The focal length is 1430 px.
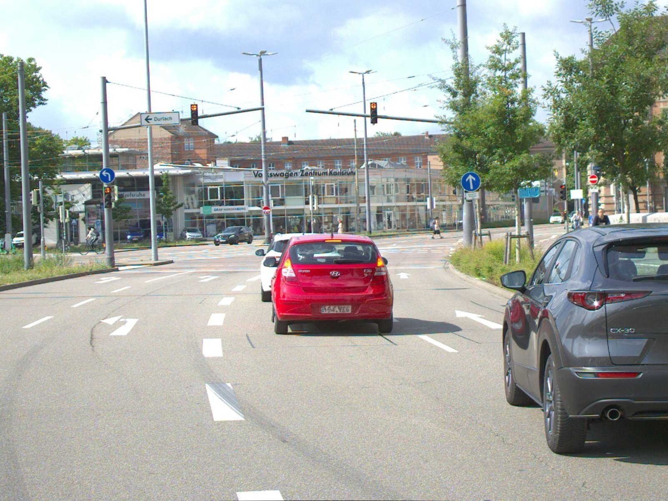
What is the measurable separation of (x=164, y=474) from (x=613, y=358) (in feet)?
9.46

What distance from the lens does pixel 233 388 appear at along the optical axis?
13.9 meters

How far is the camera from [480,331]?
2090 centimetres

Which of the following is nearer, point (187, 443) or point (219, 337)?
point (187, 443)

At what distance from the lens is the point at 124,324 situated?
2322 cm

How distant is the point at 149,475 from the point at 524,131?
27493 millimetres

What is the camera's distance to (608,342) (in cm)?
874

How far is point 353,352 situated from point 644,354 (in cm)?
929

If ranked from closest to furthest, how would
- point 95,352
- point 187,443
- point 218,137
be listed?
point 187,443 → point 95,352 → point 218,137

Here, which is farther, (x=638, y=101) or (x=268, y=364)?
(x=638, y=101)

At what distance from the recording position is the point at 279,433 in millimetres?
10793

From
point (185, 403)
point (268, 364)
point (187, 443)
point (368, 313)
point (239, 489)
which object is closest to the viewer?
point (239, 489)

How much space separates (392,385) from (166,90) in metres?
41.6

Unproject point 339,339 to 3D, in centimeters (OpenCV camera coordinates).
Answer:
(7, 123, 1998)

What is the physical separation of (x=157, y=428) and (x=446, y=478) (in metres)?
3.09

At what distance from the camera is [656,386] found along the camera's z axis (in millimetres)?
8547

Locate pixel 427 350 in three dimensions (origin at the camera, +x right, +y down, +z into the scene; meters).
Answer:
(1.18, 1.25, 17.97)

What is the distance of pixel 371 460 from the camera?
376 inches

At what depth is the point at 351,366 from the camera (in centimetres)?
1602

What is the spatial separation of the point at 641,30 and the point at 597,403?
16389 millimetres

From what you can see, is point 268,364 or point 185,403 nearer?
point 185,403

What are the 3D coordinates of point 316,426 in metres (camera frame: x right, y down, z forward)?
(-0.14, 1.35, 11.10)

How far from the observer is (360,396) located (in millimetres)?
13051
